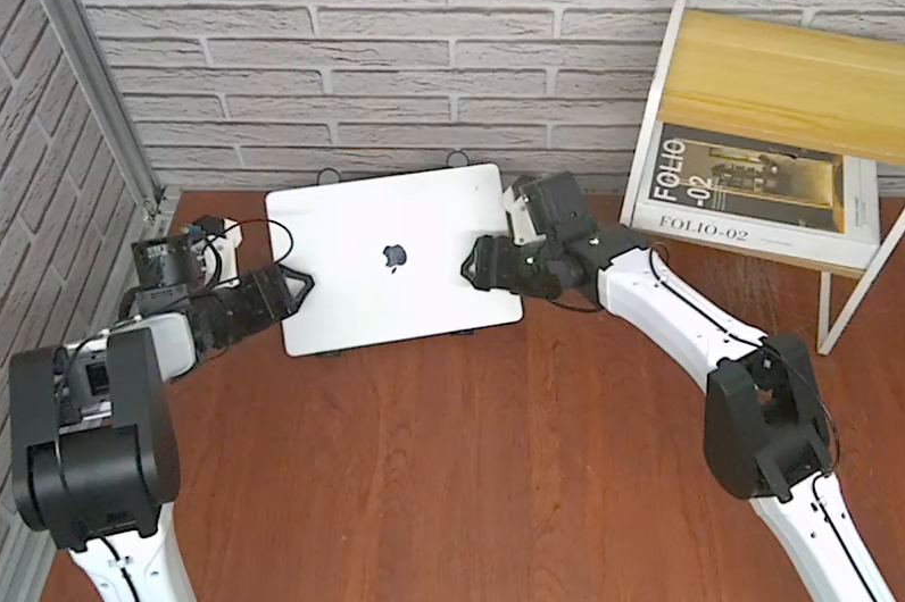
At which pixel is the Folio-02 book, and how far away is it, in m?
(702, 185), 0.966 m
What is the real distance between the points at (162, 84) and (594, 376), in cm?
70.0
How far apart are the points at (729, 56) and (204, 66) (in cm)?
67.5
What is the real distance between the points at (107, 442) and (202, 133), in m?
0.724
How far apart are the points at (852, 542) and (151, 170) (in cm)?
104.6
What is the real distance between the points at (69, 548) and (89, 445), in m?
0.070
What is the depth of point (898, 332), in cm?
108.6
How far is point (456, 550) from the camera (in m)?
0.895
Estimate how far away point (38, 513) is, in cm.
54.7
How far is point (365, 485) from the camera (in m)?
0.938
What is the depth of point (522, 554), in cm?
89.4
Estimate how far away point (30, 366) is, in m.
0.571
